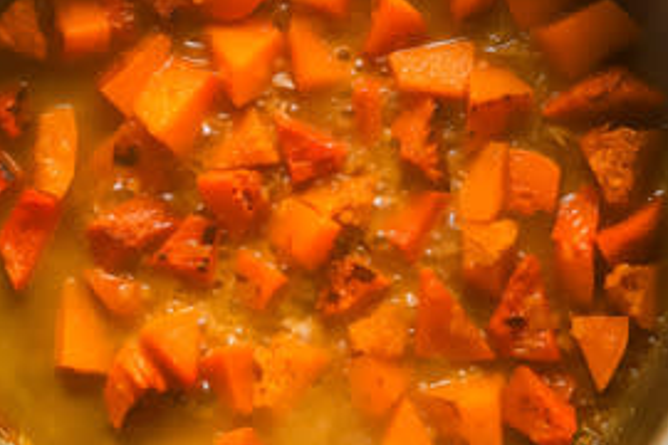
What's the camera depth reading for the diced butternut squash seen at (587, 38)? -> 48.5 cm
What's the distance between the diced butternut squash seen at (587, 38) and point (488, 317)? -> 10.0 cm
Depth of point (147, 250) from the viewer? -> 48.2 cm
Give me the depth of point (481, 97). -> 47.8 cm
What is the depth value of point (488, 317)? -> 48.4 cm
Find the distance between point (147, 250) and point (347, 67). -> 9.2 cm
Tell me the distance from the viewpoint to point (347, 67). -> 49.1 cm
